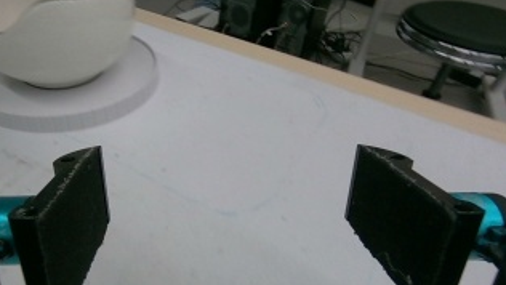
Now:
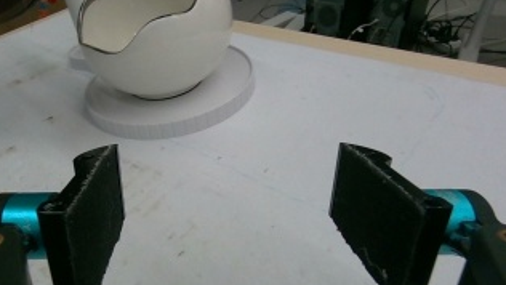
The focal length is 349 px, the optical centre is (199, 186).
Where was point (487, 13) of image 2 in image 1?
[371, 31]
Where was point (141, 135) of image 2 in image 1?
[31, 127]
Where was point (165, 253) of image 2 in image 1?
hidden
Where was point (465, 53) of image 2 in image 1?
[354, 64]
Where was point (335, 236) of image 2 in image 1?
[226, 237]
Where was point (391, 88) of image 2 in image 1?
[285, 94]
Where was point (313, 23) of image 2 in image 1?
[226, 21]
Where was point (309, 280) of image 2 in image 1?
[199, 282]
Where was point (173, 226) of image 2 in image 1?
hidden
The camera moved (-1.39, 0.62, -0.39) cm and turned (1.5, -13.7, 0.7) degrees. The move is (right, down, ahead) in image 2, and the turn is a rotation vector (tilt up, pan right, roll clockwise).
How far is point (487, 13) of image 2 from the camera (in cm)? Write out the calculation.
Match in image 1: (371, 31)
Lens distortion: small
With the camera's turn undone = (371, 31) rotated by (-1.5, 13.7, -0.7) degrees = (486, 14)
Parallax in x = 486 − 487 = -1 px, too small to triangulate
Estimated depth ≈ 134.1 cm
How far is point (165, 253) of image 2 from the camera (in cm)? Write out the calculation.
Match in image 1: hidden, so can't triangulate
Estimated depth ≈ 20.9 cm
